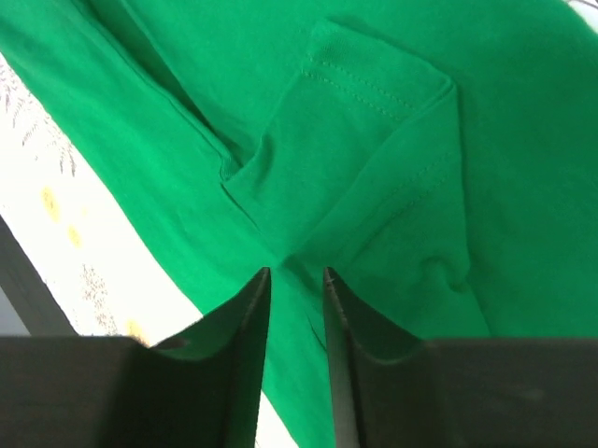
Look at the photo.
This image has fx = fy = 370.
depth reading for the spot at pixel (174, 238):
23 cm
the spot at pixel (189, 42) distance from viewpoint:
18 cm
the spot at pixel (505, 175) depth (from camera):
12 cm
sensor-to-spot at pixel (475, 41) distance:
12 cm
the spot at pixel (270, 346) to the spot at pixel (221, 262) dist:
5 cm
the spot at pixel (505, 175) / the spot at pixel (179, 232) distance:
18 cm
